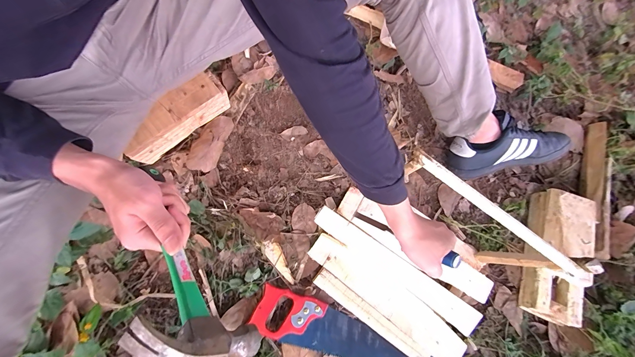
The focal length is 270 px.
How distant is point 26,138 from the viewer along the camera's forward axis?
26.4 centimetres

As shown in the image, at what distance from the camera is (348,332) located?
544mm

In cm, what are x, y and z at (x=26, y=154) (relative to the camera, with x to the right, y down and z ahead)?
(-27.3, -2.3, 25.7)

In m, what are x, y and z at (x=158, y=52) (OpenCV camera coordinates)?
(-0.214, -0.169, 0.368)

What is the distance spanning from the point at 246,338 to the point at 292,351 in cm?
35.8

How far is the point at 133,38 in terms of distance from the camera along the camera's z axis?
0.344m

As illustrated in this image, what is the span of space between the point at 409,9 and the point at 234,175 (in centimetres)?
45.7

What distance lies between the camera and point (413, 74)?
1.708 feet

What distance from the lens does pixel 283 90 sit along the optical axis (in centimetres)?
66.1

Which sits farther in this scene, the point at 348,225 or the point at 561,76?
the point at 561,76

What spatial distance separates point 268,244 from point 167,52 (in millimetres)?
384

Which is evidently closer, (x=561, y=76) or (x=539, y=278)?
(x=539, y=278)

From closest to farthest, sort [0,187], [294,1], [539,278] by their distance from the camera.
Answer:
[294,1]
[0,187]
[539,278]

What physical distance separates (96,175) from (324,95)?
244mm

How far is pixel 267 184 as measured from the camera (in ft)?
2.002

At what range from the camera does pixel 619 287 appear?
1.842 feet

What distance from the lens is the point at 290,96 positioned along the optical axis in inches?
26.23

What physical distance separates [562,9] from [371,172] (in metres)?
0.906

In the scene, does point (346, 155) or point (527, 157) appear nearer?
point (346, 155)

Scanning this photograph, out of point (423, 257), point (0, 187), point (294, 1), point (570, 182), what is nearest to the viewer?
point (294, 1)

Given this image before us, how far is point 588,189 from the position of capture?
62.3 cm

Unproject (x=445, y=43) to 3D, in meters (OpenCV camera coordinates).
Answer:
(0.212, -0.224, 0.453)

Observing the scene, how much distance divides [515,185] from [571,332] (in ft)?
1.030
